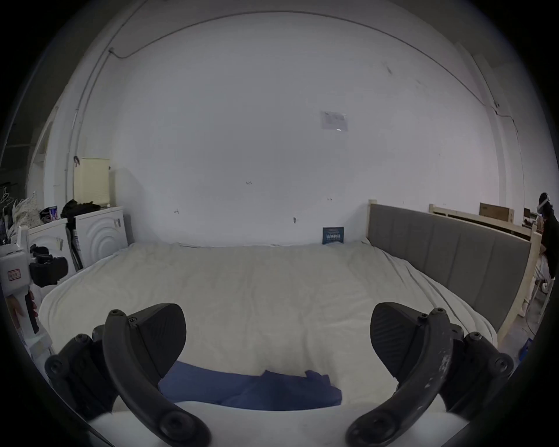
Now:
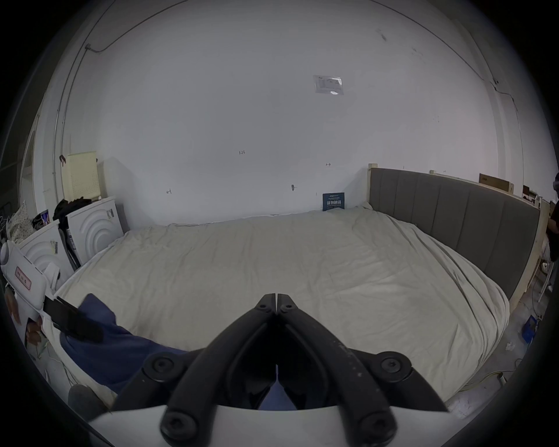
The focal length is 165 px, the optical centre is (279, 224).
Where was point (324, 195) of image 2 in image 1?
[324, 228]
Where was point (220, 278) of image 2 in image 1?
[219, 302]
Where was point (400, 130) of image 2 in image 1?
[401, 166]
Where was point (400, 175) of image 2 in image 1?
[397, 212]
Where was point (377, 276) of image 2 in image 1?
[365, 311]
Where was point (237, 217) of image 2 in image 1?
[239, 244]
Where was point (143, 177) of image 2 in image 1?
[153, 193]
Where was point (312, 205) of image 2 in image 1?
[312, 237]
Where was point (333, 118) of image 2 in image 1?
[337, 154]
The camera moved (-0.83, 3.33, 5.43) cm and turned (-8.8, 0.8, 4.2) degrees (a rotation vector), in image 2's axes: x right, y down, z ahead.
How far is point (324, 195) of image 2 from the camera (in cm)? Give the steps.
Same point in image 1: (324, 228)
Lens distortion: small
Without the rotation = (324, 228) rotated by (8.8, -0.8, -4.2) degrees = (321, 199)
Parallax in y = 199 - 195 = 4 px, too small to triangulate
Estimated depth: about 119.2 cm
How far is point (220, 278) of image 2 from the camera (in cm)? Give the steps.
Same point in image 1: (219, 302)
Lens distortion: too large to triangulate
Estimated depth: about 50.2 cm
